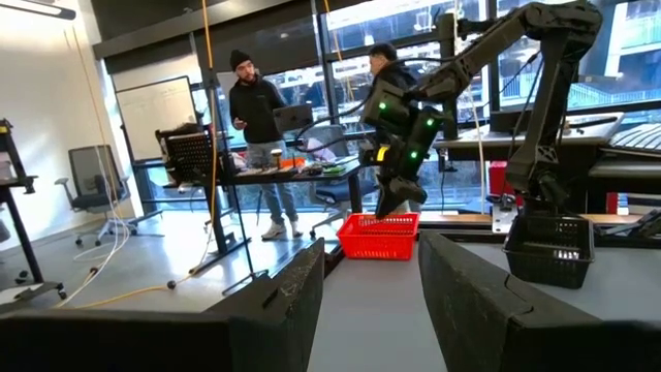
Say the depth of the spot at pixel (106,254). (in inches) 133.8 in.
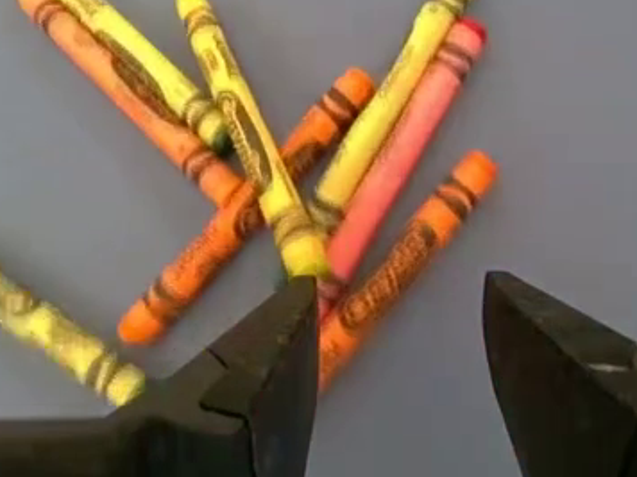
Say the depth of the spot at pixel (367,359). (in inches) 5.2 in.
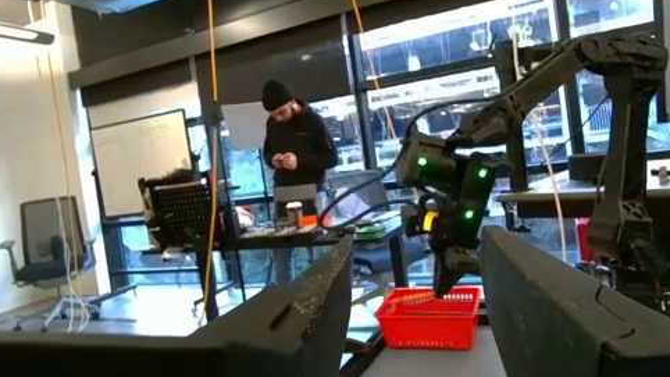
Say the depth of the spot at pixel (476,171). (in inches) 22.9 in.
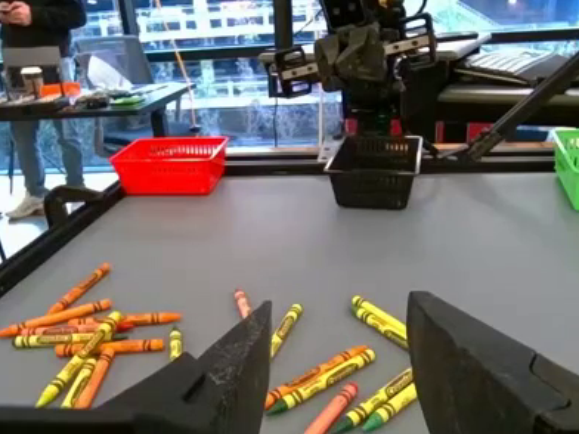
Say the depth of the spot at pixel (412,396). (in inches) 11.8 in.
